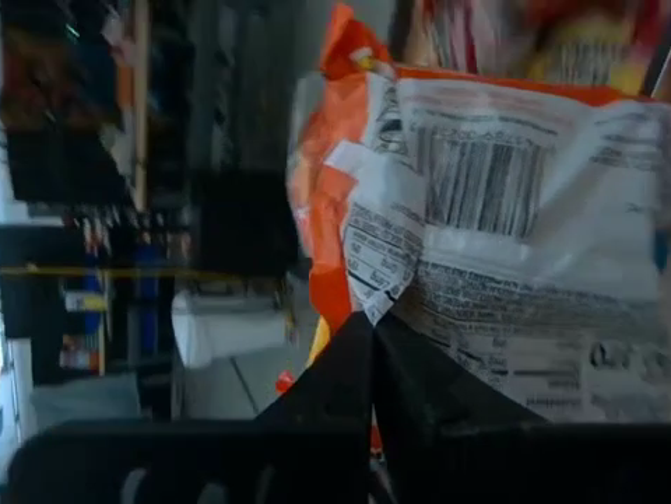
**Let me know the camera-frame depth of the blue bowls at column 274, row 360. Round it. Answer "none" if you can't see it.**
none

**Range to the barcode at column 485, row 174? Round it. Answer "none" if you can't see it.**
The barcode at column 485, row 174 sits about 0.1 meters away.

